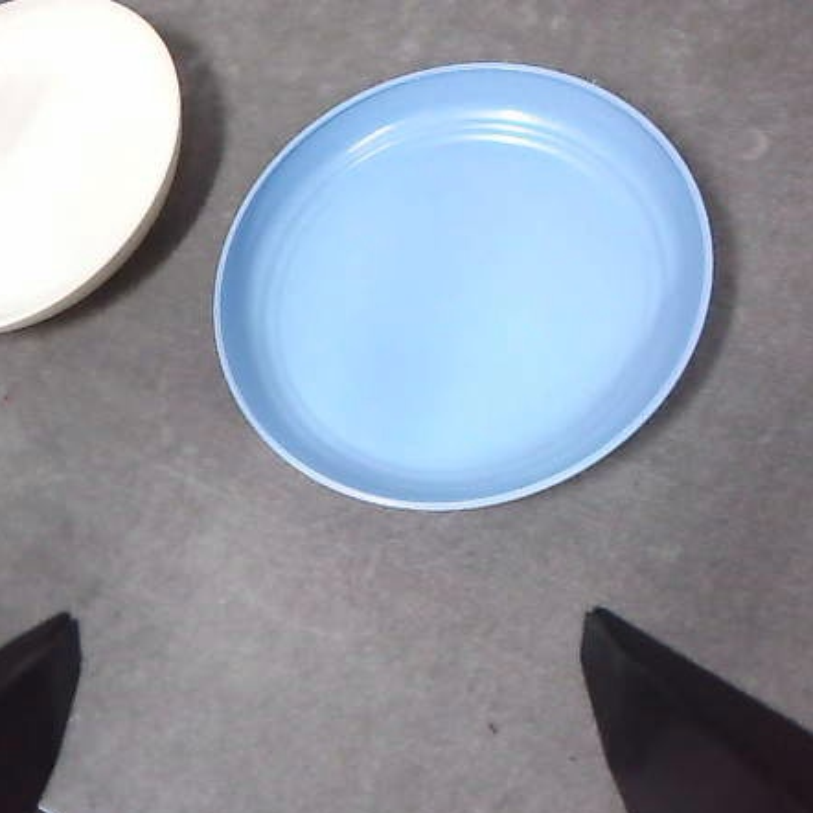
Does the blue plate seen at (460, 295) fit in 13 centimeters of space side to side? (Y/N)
N
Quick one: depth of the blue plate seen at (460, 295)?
approx. 35.8 centimeters
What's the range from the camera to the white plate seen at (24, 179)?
approx. 44.0 centimeters
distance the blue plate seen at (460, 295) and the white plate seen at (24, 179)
approx. 24.4 centimeters
